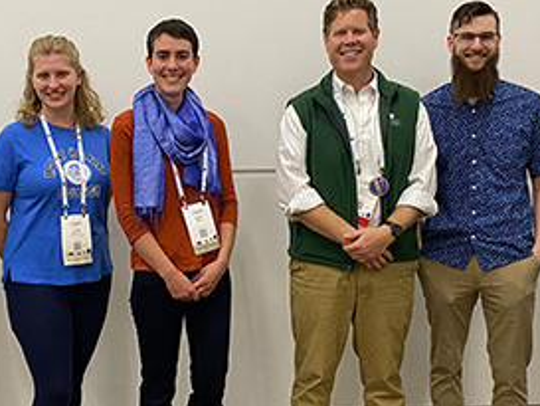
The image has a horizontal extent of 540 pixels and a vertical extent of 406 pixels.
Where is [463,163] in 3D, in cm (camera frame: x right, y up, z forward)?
(67, 13, 289)

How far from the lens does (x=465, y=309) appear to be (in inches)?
115

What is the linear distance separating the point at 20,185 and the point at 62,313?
45 centimetres

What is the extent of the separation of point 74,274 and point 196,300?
42 centimetres

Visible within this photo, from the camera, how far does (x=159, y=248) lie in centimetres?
251

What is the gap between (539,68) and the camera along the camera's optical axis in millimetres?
3558

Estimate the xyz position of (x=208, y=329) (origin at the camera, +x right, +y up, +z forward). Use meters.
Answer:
(-0.21, -0.43, 2.63)

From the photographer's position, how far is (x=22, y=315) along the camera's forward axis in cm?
250

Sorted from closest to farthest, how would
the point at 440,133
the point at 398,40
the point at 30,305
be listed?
1. the point at 30,305
2. the point at 440,133
3. the point at 398,40

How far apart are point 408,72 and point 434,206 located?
0.90 m

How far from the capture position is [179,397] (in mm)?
3339

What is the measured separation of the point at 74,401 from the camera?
2.75m

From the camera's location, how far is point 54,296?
8.18 ft

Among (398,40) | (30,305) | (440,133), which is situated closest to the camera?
(30,305)

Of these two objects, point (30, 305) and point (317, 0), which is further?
point (317, 0)

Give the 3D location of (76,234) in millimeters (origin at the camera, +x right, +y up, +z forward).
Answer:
(-631, -101, 2502)

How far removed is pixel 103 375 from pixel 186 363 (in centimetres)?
36

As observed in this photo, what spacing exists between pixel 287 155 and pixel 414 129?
1.43 feet

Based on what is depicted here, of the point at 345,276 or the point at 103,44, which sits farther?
the point at 103,44

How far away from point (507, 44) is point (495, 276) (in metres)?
1.16

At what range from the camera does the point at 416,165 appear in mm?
2792

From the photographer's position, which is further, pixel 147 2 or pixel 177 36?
pixel 147 2

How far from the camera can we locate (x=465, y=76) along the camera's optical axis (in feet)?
9.51
